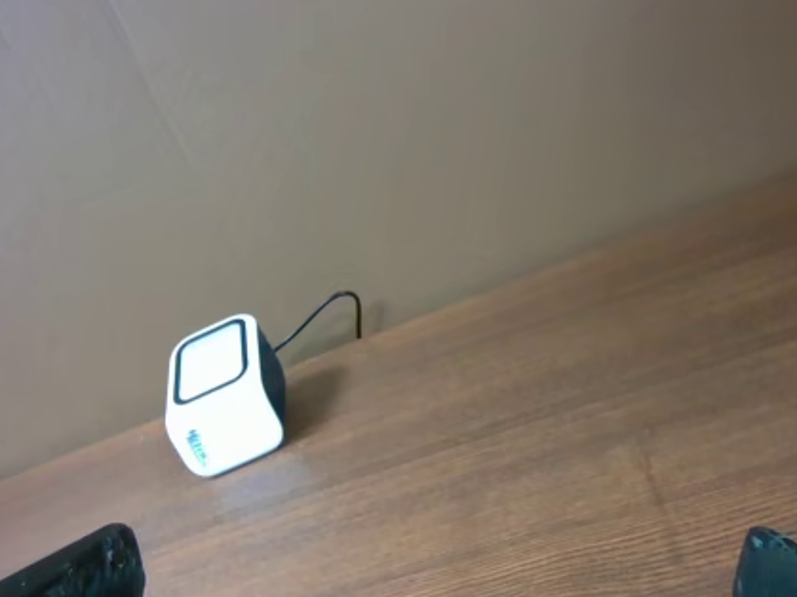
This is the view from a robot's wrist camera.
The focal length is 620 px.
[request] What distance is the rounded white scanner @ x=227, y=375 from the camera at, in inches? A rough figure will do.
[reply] 20 in.
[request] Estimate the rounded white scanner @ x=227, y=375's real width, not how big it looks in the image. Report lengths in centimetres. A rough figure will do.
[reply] 10 cm.
